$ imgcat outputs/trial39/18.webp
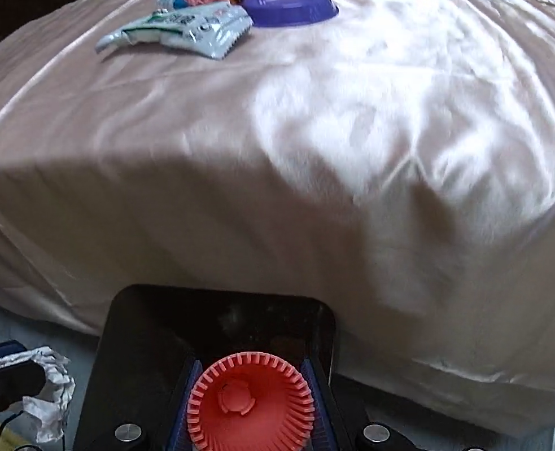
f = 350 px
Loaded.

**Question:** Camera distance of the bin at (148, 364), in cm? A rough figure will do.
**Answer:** Approximately 25 cm.

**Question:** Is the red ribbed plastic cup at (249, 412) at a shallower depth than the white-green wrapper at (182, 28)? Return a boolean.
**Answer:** True

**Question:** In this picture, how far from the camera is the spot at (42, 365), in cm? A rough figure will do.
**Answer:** Approximately 13 cm.

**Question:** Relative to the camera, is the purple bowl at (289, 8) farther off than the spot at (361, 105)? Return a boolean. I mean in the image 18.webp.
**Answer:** True

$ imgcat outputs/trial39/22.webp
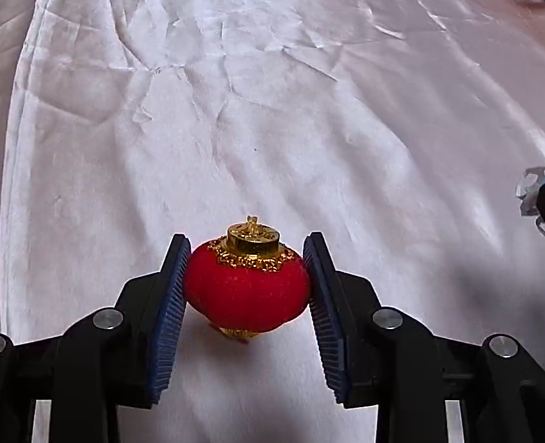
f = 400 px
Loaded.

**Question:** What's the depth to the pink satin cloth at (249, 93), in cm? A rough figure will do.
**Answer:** Approximately 24 cm.

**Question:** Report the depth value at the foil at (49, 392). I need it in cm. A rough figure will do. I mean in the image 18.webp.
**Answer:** Approximately 13 cm.

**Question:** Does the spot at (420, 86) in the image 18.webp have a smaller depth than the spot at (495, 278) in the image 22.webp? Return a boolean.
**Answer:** True

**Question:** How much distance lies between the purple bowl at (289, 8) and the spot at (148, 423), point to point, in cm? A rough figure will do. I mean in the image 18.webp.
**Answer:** Approximately 25 cm.

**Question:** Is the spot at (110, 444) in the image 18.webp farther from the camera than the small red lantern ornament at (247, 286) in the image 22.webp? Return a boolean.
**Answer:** False

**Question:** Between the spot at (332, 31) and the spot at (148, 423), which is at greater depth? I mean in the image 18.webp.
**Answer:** The spot at (332, 31).

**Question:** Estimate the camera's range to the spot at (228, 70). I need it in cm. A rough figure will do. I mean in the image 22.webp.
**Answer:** Approximately 25 cm.

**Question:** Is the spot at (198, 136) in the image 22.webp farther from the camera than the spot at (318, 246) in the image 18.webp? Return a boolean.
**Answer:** True

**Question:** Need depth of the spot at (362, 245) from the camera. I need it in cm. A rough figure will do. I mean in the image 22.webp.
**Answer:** Approximately 20 cm.

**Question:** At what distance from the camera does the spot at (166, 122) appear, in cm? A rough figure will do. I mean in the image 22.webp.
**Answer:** Approximately 22 cm.

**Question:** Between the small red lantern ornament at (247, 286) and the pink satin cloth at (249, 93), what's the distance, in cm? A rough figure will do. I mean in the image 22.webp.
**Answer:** Approximately 17 cm.

